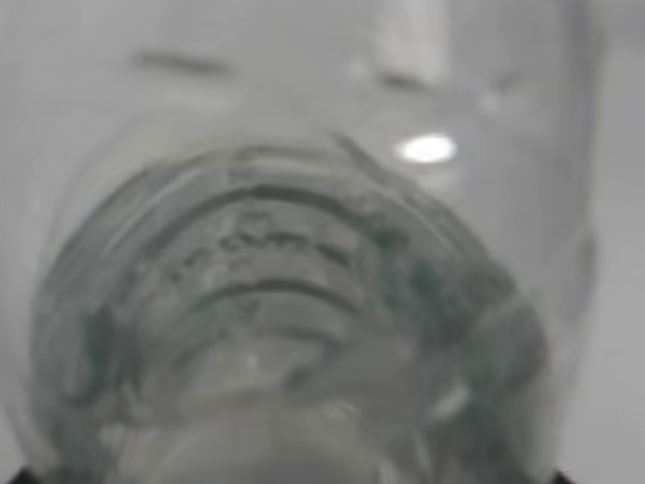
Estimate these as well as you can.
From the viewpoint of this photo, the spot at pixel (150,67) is 31.9 centimetres away.
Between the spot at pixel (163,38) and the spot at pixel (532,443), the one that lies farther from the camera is the spot at pixel (163,38).
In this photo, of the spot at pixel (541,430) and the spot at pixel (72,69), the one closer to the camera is the spot at pixel (541,430).
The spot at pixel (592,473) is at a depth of 18.0 centimetres.
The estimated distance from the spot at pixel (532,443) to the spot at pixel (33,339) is 11.1 centimetres.
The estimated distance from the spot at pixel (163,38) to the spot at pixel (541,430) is 20.8 centimetres.
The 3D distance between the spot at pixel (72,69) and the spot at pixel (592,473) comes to 21.9 centimetres.
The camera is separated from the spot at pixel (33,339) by 21.2 centimetres.
